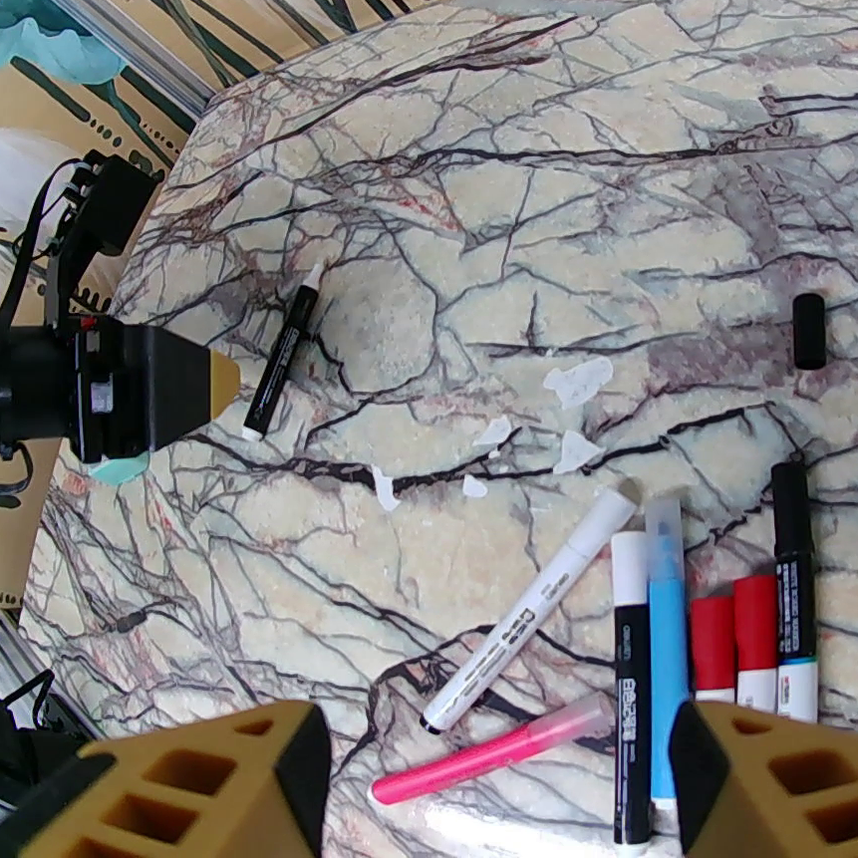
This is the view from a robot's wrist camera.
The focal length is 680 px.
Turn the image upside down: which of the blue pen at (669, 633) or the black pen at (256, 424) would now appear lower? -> the black pen
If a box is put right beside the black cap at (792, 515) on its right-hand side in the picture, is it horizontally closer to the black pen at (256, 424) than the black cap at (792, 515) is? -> no
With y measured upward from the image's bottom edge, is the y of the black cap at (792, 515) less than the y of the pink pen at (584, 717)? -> no
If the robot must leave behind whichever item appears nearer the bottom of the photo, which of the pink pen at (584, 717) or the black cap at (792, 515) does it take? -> the black cap
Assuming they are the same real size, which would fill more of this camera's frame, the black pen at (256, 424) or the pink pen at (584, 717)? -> the pink pen
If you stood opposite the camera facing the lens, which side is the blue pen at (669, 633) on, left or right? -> left
